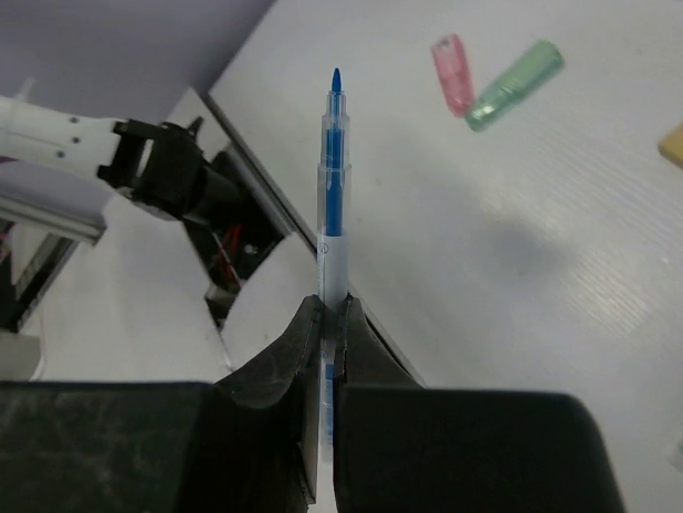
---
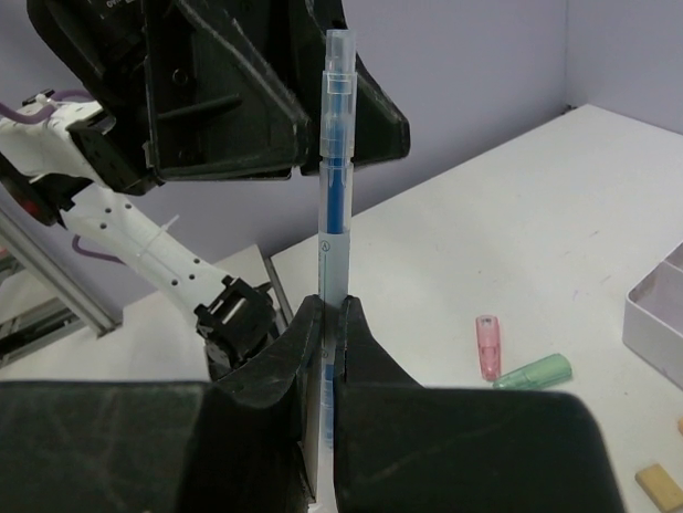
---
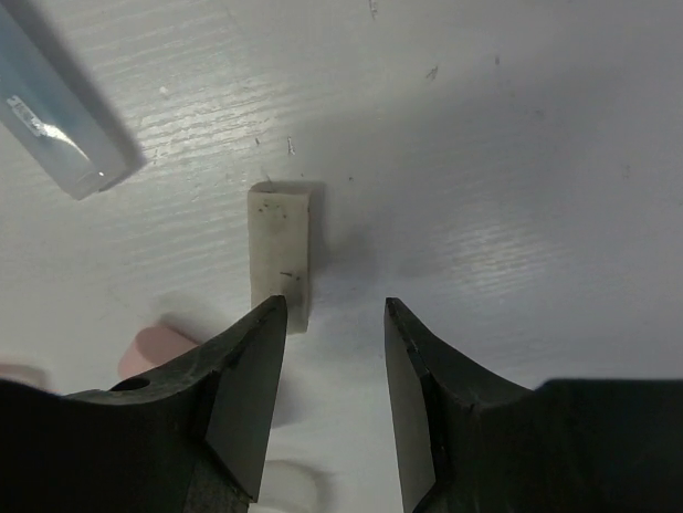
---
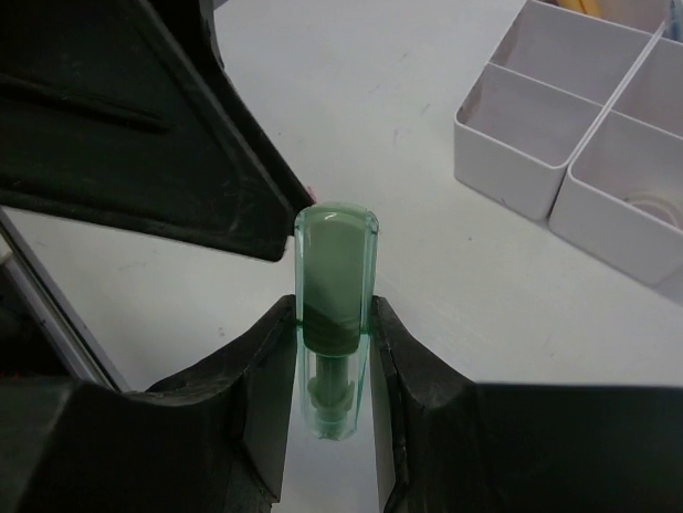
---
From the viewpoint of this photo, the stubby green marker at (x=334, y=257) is 134 millimeters away.
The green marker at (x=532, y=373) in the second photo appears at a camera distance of 462 millimeters.
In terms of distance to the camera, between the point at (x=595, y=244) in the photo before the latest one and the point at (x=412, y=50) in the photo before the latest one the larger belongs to the point at (x=595, y=244) in the photo before the latest one.
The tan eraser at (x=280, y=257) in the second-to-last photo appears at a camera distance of 146 millimeters.
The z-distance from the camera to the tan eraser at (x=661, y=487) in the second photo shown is 354 millimeters.
